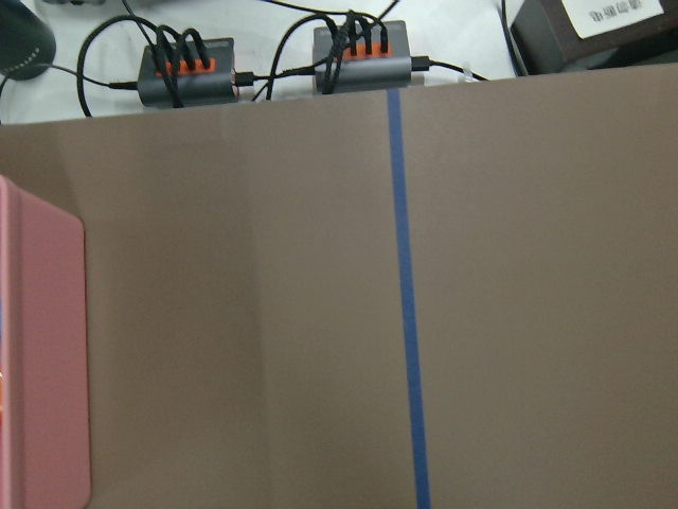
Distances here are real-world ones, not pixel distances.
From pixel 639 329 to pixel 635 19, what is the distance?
27.5 centimetres

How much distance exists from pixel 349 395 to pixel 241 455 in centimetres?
9.2

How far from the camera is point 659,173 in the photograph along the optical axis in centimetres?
38.0

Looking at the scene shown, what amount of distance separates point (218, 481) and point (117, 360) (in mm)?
120

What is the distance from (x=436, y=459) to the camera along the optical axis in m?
0.360

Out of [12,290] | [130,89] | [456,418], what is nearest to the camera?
[12,290]

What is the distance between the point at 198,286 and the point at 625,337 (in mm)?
326

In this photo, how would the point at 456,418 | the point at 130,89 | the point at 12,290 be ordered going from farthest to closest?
the point at 130,89 → the point at 456,418 → the point at 12,290

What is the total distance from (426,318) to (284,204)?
142 mm

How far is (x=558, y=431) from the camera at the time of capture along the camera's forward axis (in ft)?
1.181

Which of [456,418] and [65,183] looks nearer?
[456,418]

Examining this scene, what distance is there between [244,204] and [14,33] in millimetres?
302

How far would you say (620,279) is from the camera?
0.371 meters

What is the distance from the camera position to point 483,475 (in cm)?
35.8

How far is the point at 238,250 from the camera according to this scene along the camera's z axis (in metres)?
0.384

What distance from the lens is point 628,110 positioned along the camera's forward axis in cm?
38.6

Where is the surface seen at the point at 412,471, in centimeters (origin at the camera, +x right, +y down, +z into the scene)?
(5.3, 16.0, 36.0)

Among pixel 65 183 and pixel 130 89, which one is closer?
pixel 65 183

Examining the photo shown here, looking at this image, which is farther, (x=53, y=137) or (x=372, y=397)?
(x=53, y=137)

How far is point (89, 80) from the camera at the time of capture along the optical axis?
0.501m

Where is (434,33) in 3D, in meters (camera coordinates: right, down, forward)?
(0.099, -0.229, 0.511)

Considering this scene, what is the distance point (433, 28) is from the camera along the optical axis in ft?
1.678

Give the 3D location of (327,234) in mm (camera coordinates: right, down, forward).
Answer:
(-10, -14, 383)
